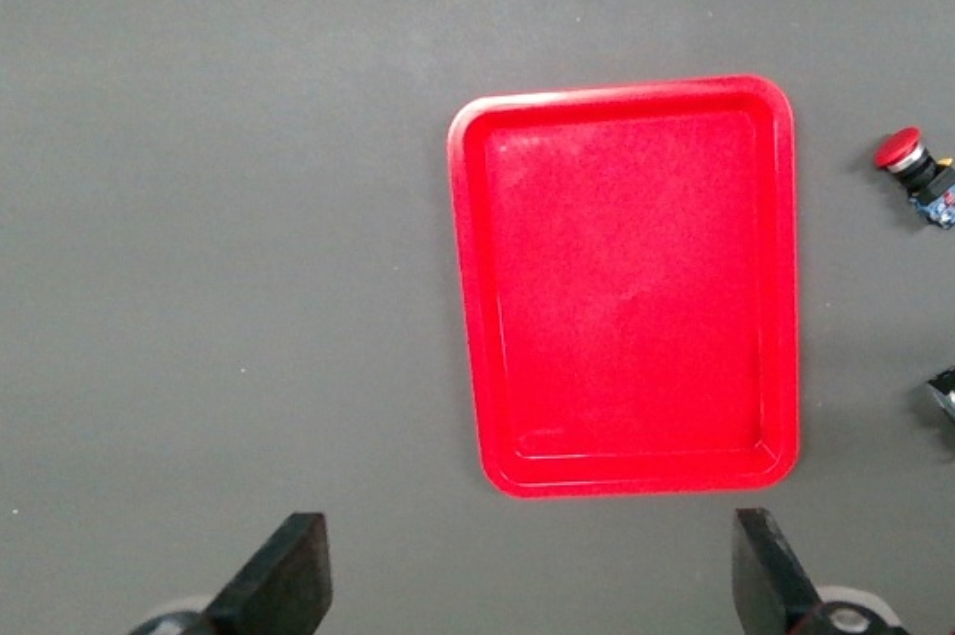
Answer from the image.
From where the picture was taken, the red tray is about 58 cm away.
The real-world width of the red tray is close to 27 cm.
